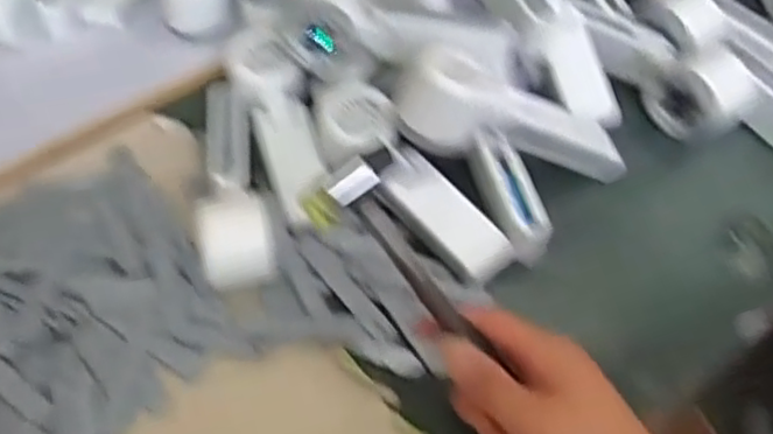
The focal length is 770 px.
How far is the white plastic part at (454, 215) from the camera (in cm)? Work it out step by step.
Edges: (389, 166), (499, 272)
True span ≈ 10.8 cm
Apparent span = √((499 - 389)² + (272 - 166)²) = 153 px
Distance from the camera = focal length · true span / apparent span = 770 · 10.8 / 153 = 54.4 cm
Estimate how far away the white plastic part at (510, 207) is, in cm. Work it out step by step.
Edges: (480, 133), (539, 258)
True span ≈ 9.8 cm
Apparent span = √((539 - 480)² + (258 - 133)²) = 138 px
Distance from the camera = focal length · true span / apparent span = 770 · 9.8 / 138 = 54.7 cm
